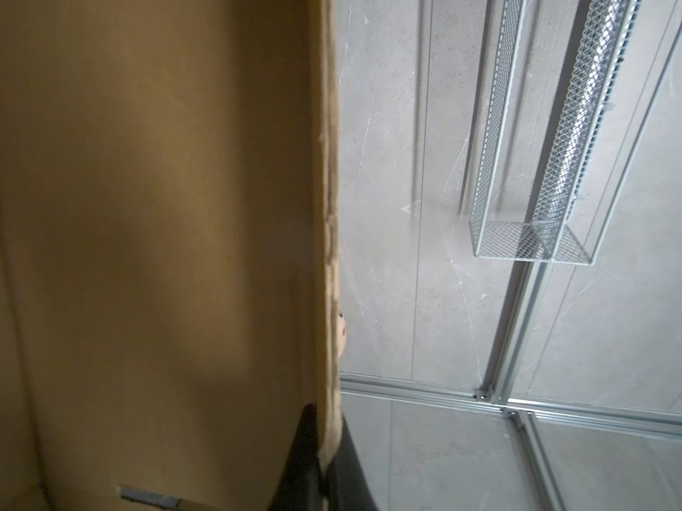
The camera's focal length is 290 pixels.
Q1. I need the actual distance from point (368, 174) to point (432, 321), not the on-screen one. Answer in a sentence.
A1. That's roughly 32.5 centimetres.

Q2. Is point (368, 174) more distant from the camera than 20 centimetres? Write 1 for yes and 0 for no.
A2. 1

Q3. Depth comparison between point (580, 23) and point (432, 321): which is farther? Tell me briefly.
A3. Farther: point (432, 321)

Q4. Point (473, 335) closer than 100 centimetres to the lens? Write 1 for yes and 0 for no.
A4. 1

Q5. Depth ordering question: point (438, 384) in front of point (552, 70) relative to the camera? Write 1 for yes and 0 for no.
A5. 0

